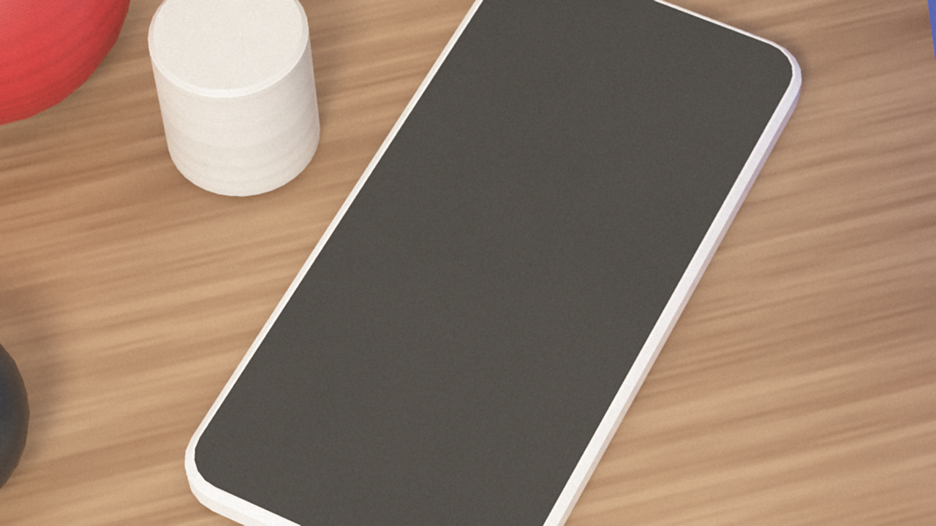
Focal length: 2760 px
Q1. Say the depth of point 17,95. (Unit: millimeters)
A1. 578 mm.

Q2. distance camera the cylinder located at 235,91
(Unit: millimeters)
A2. 567 mm.

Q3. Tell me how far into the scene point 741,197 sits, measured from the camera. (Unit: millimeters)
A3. 589 mm.

